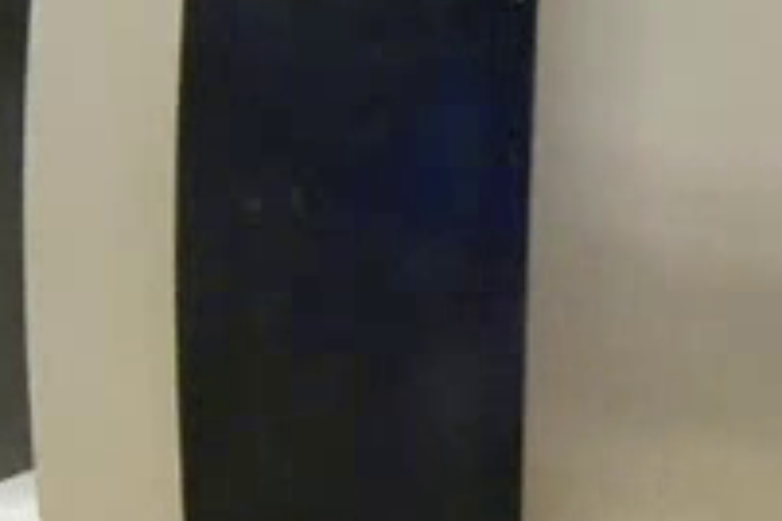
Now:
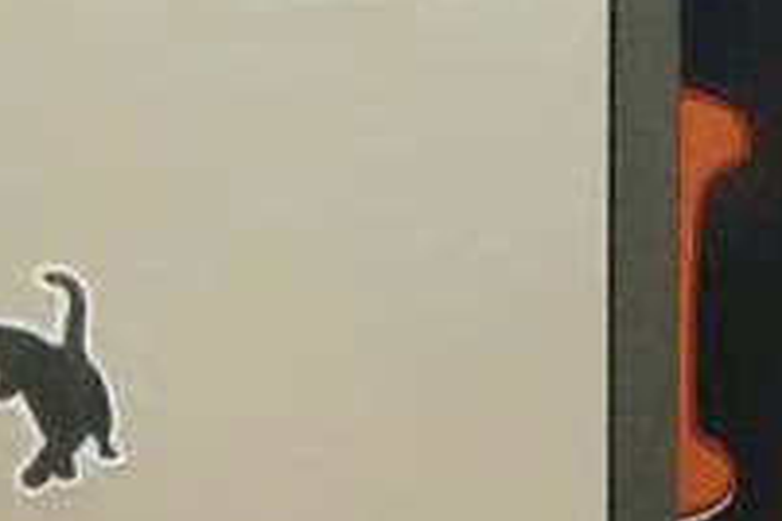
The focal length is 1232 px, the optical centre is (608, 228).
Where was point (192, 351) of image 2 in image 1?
out of view
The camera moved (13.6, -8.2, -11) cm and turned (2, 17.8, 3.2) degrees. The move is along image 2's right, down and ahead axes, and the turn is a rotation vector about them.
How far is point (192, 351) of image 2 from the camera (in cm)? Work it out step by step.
Same point in image 1: out of view, so can't triangulate
Estimated depth ≈ 29.5 cm
